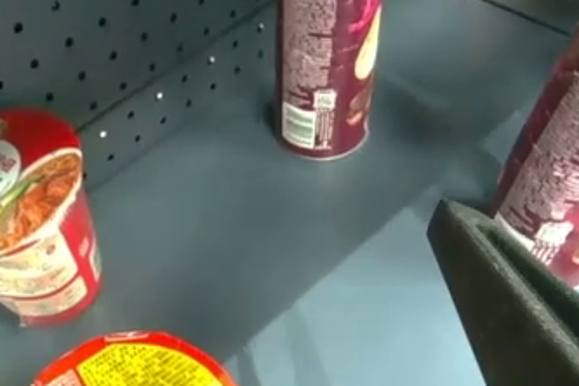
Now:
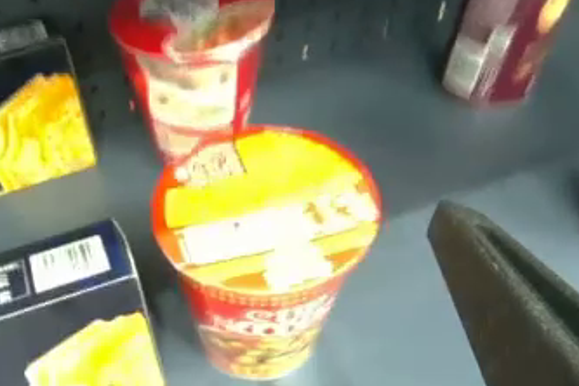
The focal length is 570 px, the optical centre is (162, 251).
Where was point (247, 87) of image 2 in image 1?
[82, 237]
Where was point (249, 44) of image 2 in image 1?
[65, 208]
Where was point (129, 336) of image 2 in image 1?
out of view
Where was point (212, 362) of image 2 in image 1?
out of view
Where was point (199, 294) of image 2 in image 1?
out of view
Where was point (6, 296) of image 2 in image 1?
out of view
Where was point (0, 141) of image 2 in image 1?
out of view
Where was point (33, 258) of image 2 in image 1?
out of view
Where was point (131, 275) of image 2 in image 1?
out of view
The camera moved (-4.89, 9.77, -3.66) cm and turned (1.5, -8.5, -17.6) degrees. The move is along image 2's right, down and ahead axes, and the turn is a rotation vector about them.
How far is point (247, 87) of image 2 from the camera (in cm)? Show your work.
In image 1: (82, 237)
Lens distortion: small
Without the rotation = (82, 237) rotated by (-1.5, 8.5, 17.6) degrees = (171, 241)
Parallax in y = 241 - 87 = 154 px
Pixels from centre = 241 - 251 = -10 px
Depth = (focal length · move down - pixels from centre · move ahead) / parallax = (570 · 9.77 - (-10) · (-3.66)) / 154 = (5568.9 - 36.6) / 154 = 5532.3 / 154 = 35.9 cm
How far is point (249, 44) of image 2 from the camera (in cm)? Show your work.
In image 1: (65, 208)
Lens distortion: small
Without the rotation = (65, 208) rotated by (-1.5, 8.5, 17.6) degrees = (164, 209)
Parallax in y = 209 - 44 = 165 px
Pixels from centre = 209 - 251 = -42 px
Depth = (focal length · move down - pixels from centre · move ahead) / parallax = (570 · 9.77 - (-42) · (-3.66)) / 165 = (5568.9 - 153.72) / 165 = 5415.18 / 165 = 32.8 cm
